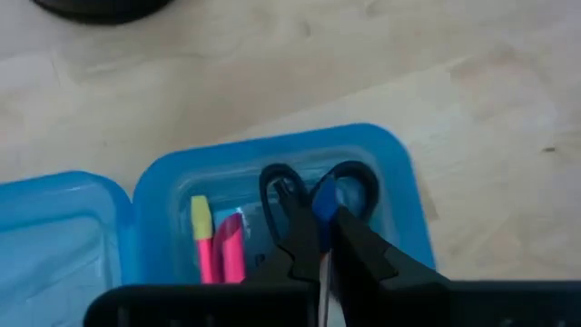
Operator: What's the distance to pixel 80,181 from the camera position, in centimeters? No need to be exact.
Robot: About 16 centimeters.
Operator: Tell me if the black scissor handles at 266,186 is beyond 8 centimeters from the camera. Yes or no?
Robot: yes
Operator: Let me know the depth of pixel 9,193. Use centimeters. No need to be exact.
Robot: I'd estimate 16 centimeters.
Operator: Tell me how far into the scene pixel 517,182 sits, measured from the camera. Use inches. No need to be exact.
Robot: The camera is 8 inches from pixel 517,182.
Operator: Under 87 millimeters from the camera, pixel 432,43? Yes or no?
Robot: no
